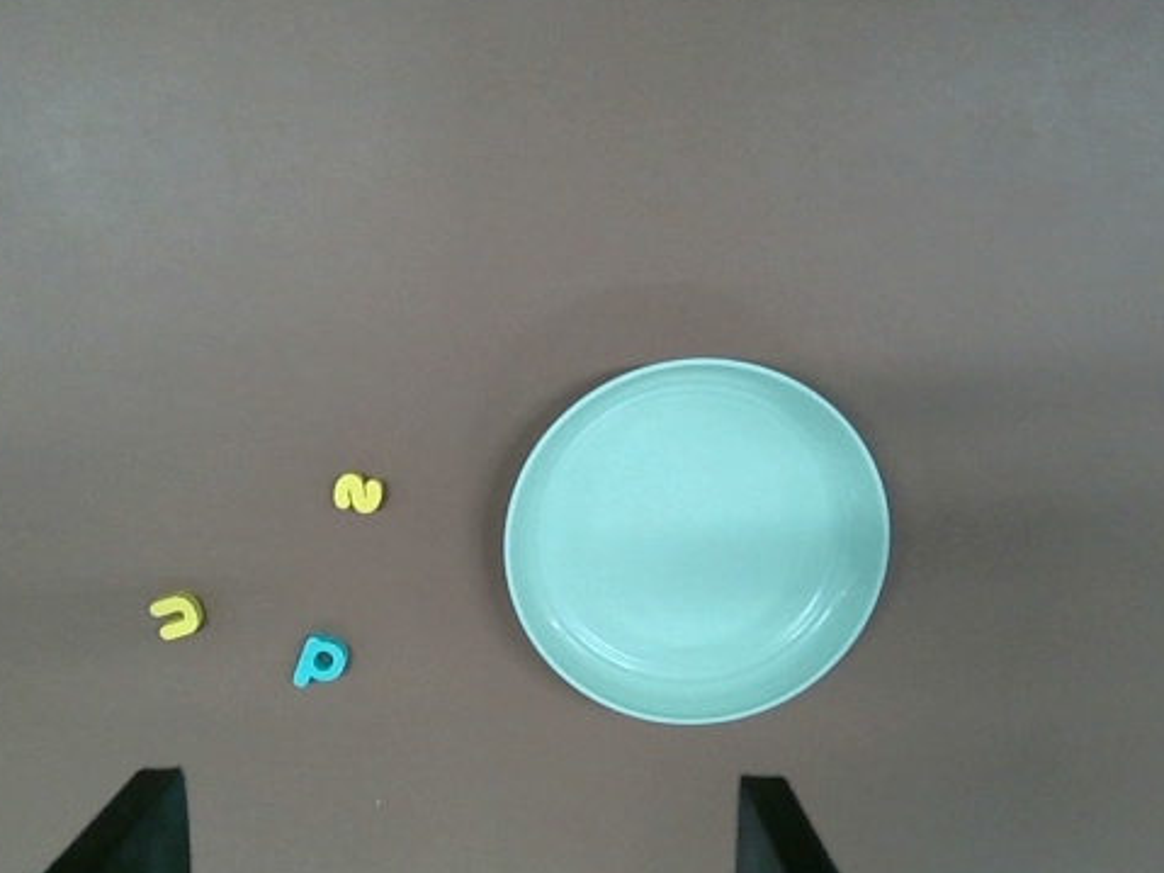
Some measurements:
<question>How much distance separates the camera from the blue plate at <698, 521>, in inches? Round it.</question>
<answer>Around 20 inches.</answer>
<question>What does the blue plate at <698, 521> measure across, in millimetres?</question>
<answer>198 millimetres, roughly.</answer>
